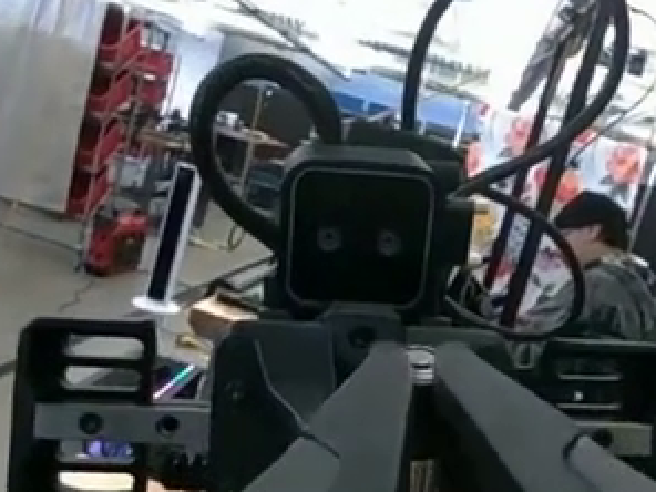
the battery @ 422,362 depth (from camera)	9.9 cm.
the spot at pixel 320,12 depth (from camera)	528.7 cm.
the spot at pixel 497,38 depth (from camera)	491.3 cm.
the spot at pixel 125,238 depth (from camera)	497.9 cm.
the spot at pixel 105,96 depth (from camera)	486.9 cm.
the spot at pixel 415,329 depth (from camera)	20.4 cm.
